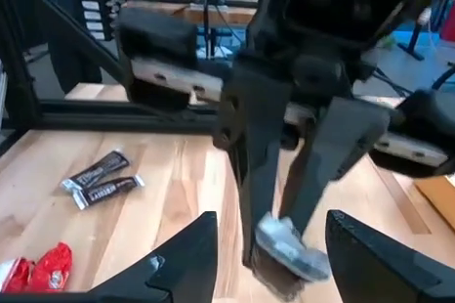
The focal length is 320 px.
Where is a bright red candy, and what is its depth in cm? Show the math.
Pixel: (53, 267)
Opposite edges: (36, 264), (68, 275)
Span in pixels = √((68 − 36)² + (275 − 264)²) = 34 px
True span ≈ 2.9 cm
Distance from the camera = focal length × true span ÷ span in pixels = 320 × 2.9 ÷ 34 = 27.3 cm
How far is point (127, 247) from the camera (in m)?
0.314
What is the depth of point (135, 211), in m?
0.355
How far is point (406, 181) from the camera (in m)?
0.433
